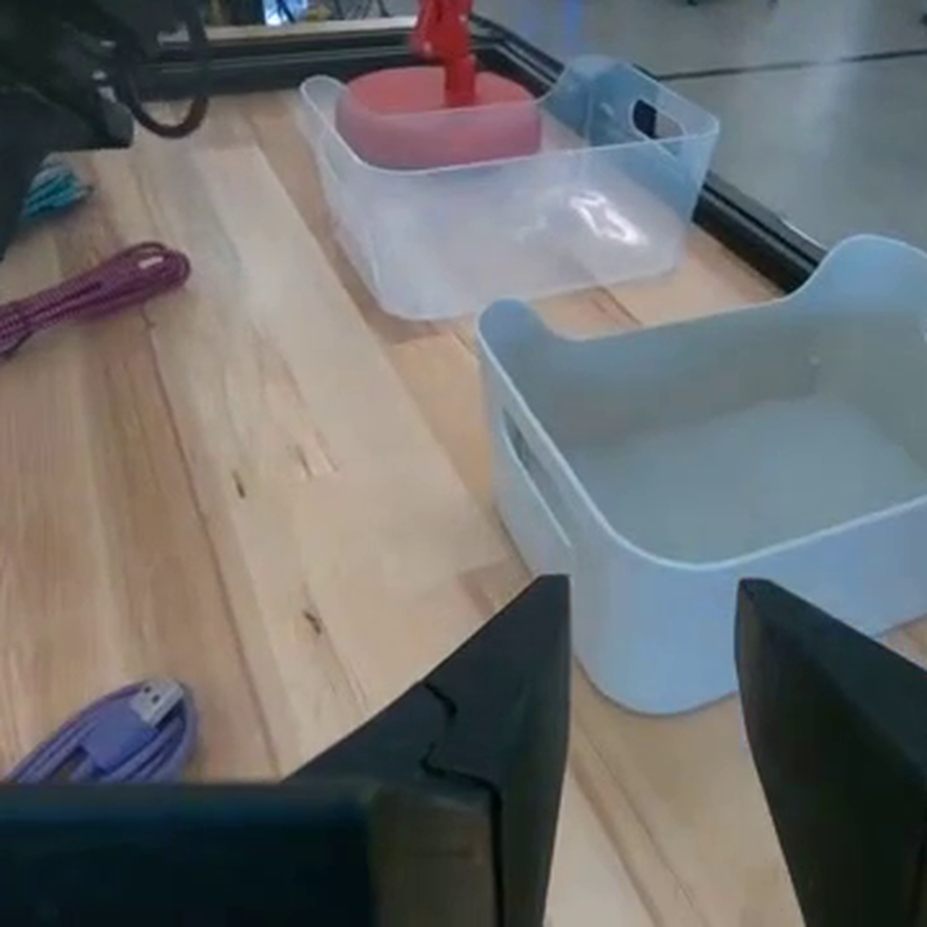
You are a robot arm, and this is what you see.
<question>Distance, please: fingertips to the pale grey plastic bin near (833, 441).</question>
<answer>My estimate: 288 mm.</answer>
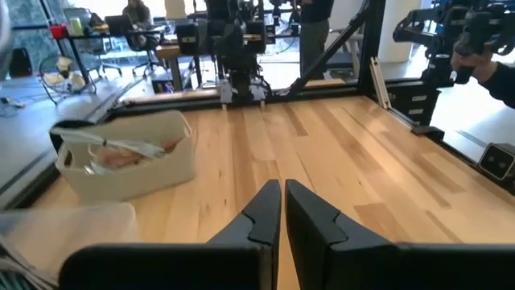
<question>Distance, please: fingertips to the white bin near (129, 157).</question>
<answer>My estimate: 397 mm.</answer>
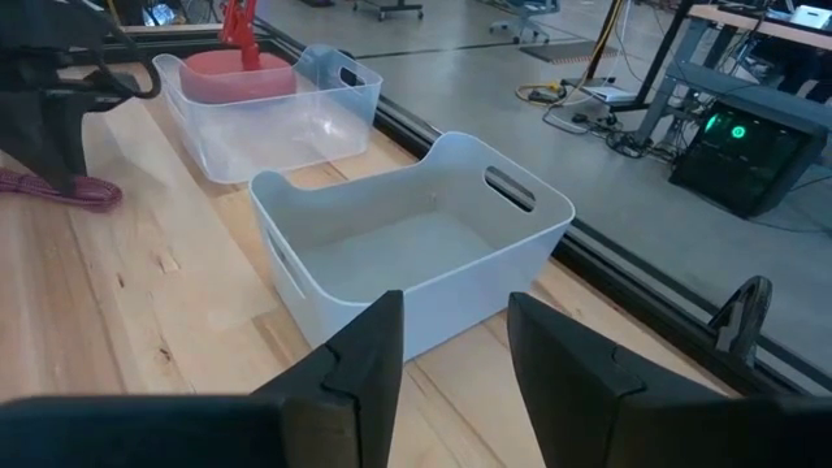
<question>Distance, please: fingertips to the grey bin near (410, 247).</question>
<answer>My estimate: 255 mm.</answer>
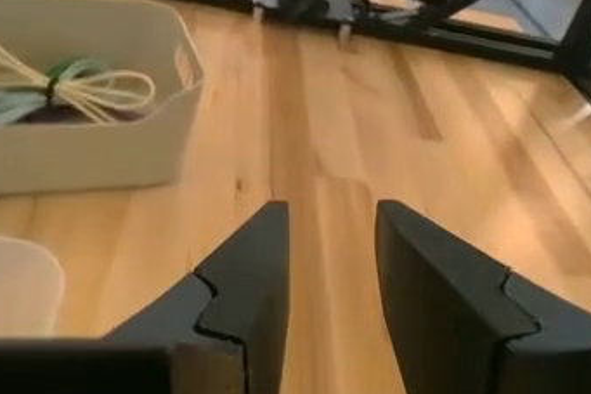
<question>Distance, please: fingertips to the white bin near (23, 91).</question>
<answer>My estimate: 335 mm.</answer>
